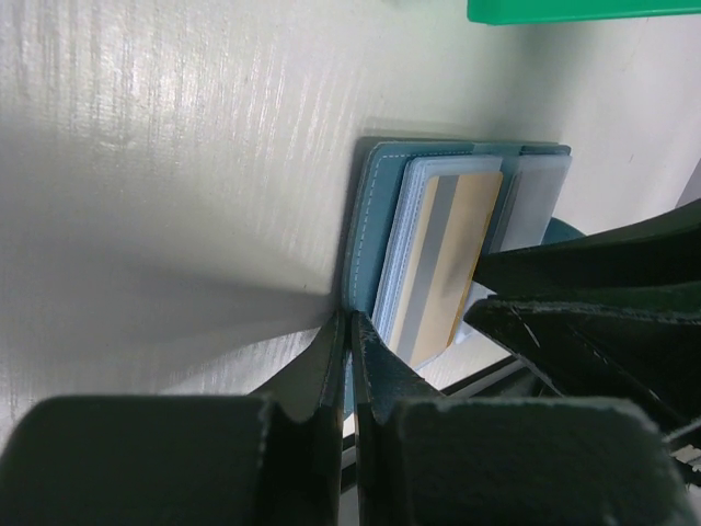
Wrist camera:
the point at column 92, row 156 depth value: 8.0 centimetres
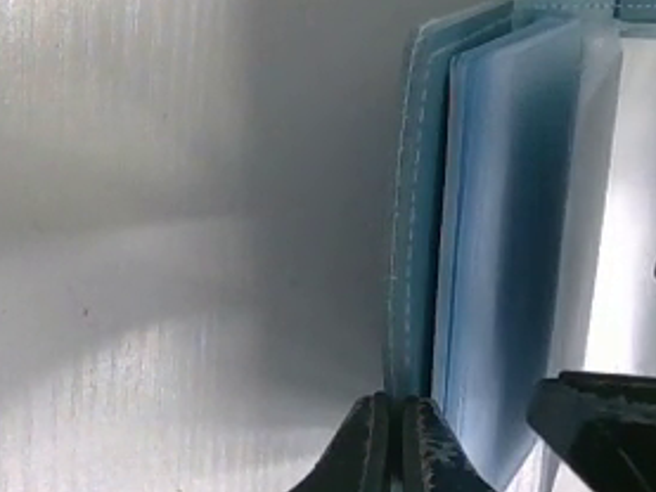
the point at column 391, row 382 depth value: 14.0 centimetres
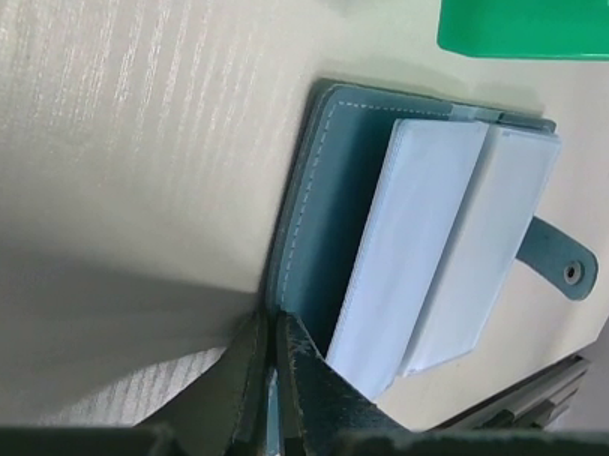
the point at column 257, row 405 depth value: 8.9 centimetres
